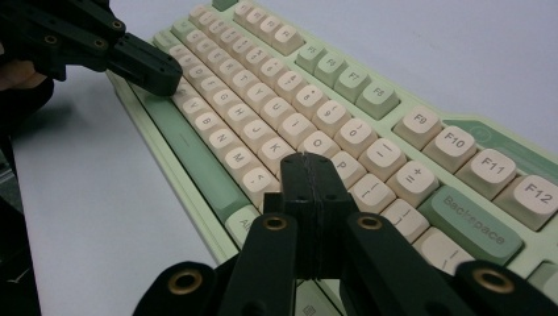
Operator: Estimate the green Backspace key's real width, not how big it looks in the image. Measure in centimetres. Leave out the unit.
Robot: 1.8
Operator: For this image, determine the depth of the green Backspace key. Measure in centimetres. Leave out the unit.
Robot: 11.8
